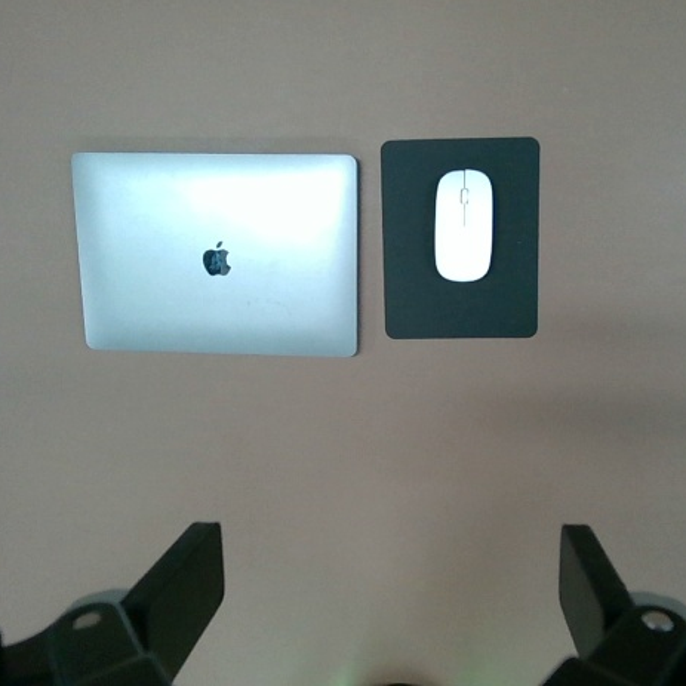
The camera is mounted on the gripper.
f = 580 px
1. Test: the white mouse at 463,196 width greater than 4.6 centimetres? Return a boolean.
true
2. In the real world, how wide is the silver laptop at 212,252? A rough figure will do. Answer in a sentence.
My estimate is 21 centimetres.
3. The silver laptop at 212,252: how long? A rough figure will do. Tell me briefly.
31 centimetres end to end.
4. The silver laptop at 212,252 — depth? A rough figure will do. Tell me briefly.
About 61 centimetres.
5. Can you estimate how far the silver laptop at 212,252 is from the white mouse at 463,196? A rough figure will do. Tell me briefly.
Looks like 27 centimetres.
